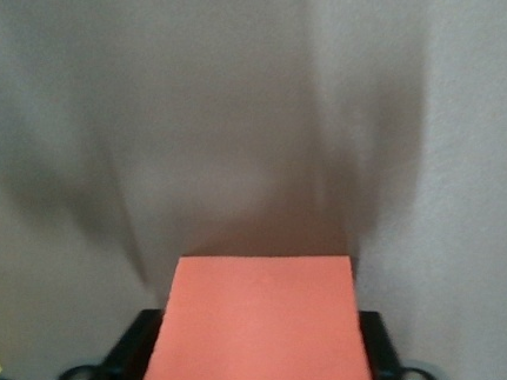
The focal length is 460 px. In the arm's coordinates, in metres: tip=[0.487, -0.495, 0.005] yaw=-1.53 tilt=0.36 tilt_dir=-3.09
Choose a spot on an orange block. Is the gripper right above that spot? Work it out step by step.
Orange block: pixel (257, 346)
Going straight down, the gripper lands at: (261, 316)
Error right in the picture ≈ 0.002 m
Error up in the picture ≈ 0.027 m (measured parallel to the ground, though from here the point appears below the landing spot)
Picture right, in the arm's axes = (cos(yaw), sin(yaw)) = (cos(-1.53), sin(-1.53)) = (0.041, -0.999)
Picture up, in the arm's axes = (-sin(yaw), cos(yaw)) = (0.999, 0.041)
Move = error right · picture right + error up · picture up = 0.002 · (0.041, -0.999) + 0.027 · (0.999, 0.041) = (0.027, -0.001) m
Goal = tip + move = (0.487, -0.495) + (0.027, -0.001) = (0.514, -0.496) m
Length of the move = √(0.027² + (-0.001)²) = 0.027 m
Lined up (within 0.02 m)? 0.027 ≥ 0.02, so no
